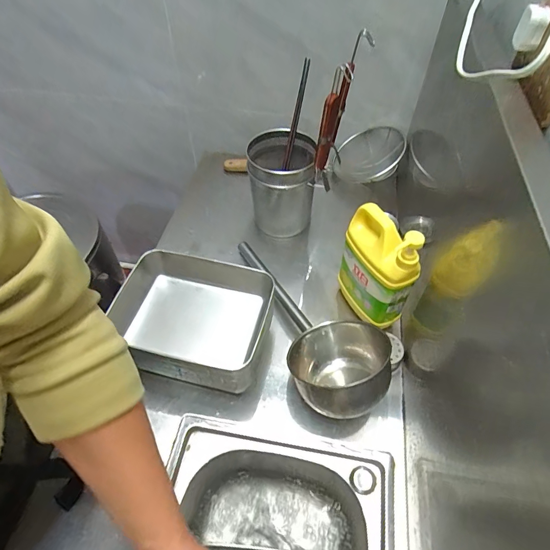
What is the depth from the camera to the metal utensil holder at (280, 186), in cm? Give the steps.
Opposite edges: (280, 128), (280, 238)
Actual size parallel to the image plane ≈ 25.2 cm
Size in the image = 238 - 128 = 110 px
Focal length ≈ 380 px
Depth = focal length × actual size / size in the image = 380 × 25.2 / 110 = 87.1 cm
